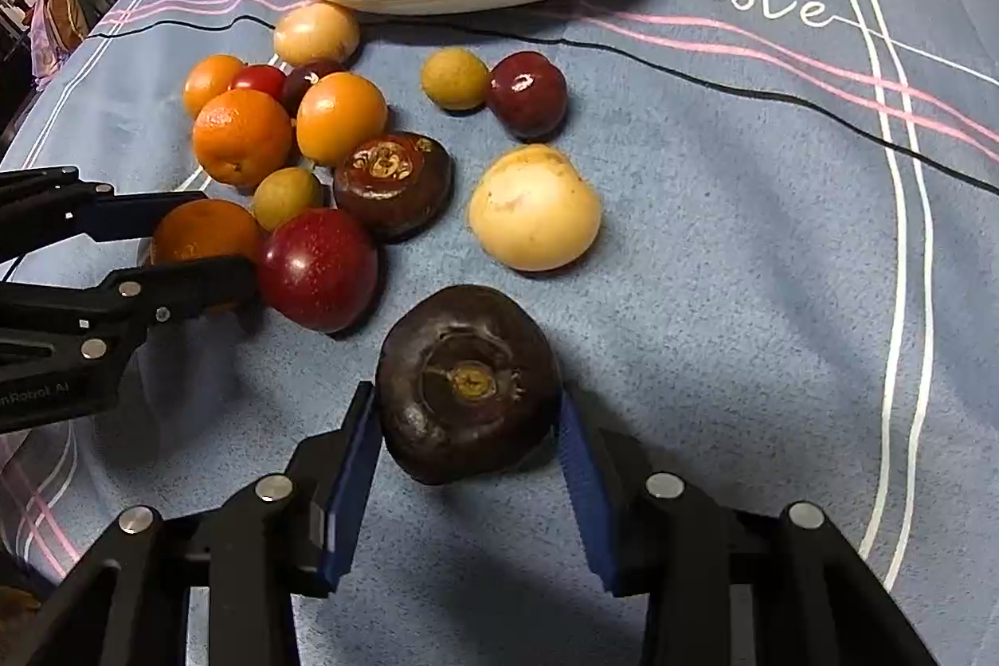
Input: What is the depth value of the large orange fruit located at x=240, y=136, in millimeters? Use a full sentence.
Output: Seen from the camera, the large orange fruit located at x=240, y=136 lies at a depth of 176 millimeters.
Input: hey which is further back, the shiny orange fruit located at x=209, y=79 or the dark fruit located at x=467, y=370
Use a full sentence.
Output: From the camera's viewpoint, the farther of the shiny orange fruit located at x=209, y=79 and the dark fruit located at x=467, y=370 is the shiny orange fruit.
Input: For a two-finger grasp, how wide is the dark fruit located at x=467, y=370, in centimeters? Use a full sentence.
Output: The dark fruit located at x=467, y=370 has a width of 4.3 centimeters.
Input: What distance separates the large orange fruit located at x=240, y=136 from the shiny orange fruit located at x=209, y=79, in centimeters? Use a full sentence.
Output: The large orange fruit located at x=240, y=136 and the shiny orange fruit located at x=209, y=79 are 6.6 centimeters apart.
